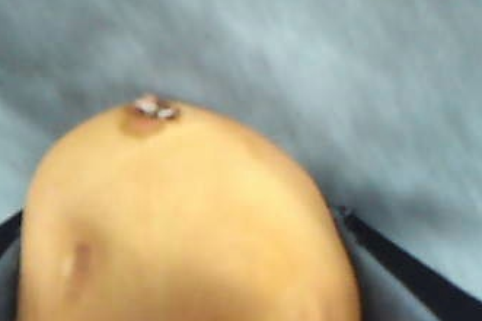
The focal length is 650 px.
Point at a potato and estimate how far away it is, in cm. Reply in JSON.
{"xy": [187, 272], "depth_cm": 9.0}
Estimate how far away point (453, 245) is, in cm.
13.0
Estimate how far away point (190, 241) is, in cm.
9.2
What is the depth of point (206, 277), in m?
0.090
